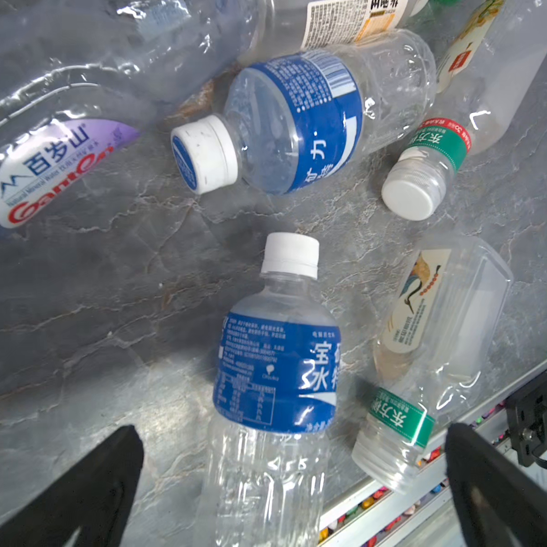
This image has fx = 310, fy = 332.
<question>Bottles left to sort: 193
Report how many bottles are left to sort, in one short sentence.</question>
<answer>There are 193 bottles left to sort.</answer>
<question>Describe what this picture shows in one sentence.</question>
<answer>Several clear plastic bottles with various labels lie on a grey marbled surface, with dark gripper fingers visible at the lower edges.</answer>
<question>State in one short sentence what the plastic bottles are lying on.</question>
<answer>The bottles are lying on a grey marbled surface.</answer>
<question>if the hand moves 0.019 metres straight ahead, does it still fall short of the blue-label bottle at (276, 374)
Reply YES or NO.</question>
<answer>YES.</answer>
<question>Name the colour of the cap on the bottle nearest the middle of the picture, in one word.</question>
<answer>White</answer>
